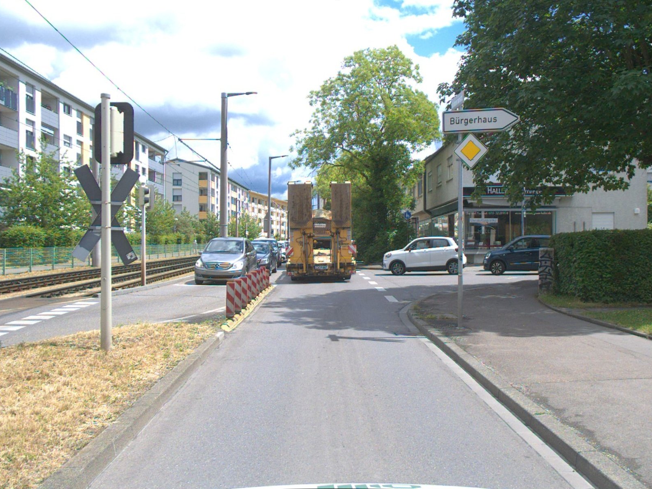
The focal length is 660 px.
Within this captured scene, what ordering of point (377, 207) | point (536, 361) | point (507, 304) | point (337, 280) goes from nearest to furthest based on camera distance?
point (536, 361) < point (507, 304) < point (337, 280) < point (377, 207)

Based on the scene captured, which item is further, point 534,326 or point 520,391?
point 534,326

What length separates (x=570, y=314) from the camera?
1223 cm

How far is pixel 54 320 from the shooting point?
12.1 meters

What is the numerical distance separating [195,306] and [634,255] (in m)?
9.53

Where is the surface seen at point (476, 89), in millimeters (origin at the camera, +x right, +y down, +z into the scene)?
(4016, -3937, 17519)

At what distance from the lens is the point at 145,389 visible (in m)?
6.22

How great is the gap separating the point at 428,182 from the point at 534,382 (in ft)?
129

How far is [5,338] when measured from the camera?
1001 cm

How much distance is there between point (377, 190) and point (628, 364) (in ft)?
110

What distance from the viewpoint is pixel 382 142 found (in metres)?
38.4

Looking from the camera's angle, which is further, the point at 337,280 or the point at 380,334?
the point at 337,280

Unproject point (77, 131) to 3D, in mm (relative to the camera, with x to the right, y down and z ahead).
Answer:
(-23182, -10005, 61632)

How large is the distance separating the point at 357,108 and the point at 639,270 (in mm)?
24360

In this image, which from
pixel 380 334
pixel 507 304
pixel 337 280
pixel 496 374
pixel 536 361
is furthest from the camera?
pixel 337 280

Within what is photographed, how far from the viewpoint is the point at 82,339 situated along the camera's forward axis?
899 centimetres

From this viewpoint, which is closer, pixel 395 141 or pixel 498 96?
pixel 498 96

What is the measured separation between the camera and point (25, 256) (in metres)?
35.7

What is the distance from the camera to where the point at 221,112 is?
38580 millimetres

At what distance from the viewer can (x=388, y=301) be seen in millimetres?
16739

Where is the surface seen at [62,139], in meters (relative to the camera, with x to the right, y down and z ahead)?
(-23.23, -8.78, 58.25)

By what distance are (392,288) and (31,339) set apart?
1243 cm

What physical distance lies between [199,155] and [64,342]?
3092 cm
